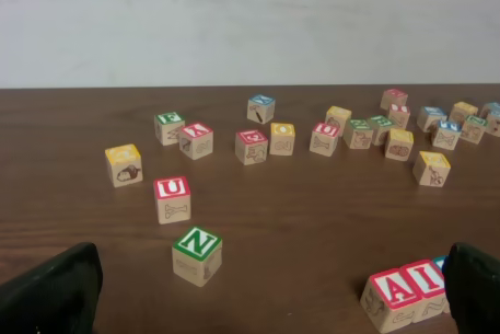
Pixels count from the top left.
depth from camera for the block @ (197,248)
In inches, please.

I'd say 11 inches.

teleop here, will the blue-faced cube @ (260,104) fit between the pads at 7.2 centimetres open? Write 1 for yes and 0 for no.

1

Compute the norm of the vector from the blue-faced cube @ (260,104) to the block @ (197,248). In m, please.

roughly 0.27 metres

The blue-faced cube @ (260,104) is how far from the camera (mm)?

Approximately 506 millimetres.

